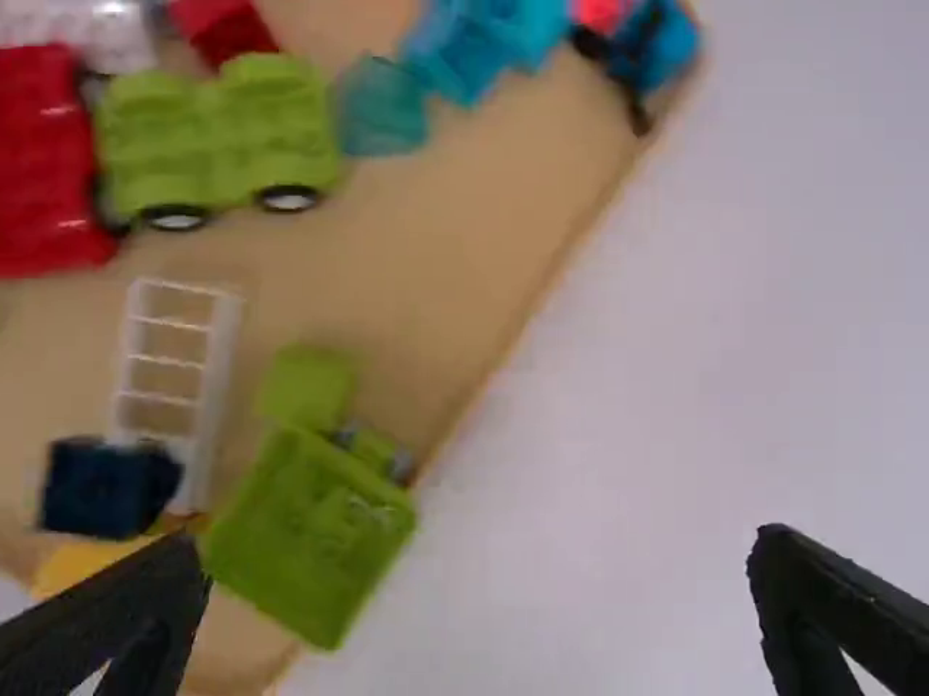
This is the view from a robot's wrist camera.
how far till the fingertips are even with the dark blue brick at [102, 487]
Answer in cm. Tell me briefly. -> Estimated 9 cm.
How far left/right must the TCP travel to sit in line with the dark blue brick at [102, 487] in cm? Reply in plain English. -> 14 cm left to line up with the dark blue brick at [102, 487].
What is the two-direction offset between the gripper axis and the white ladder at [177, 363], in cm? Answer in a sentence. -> It's 13 cm left and 4 cm down in the gripper's frame.
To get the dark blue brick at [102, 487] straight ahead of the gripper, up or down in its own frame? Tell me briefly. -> Move down.
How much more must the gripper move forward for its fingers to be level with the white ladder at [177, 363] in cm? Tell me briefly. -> Roughly 15 cm ahead of the tips.
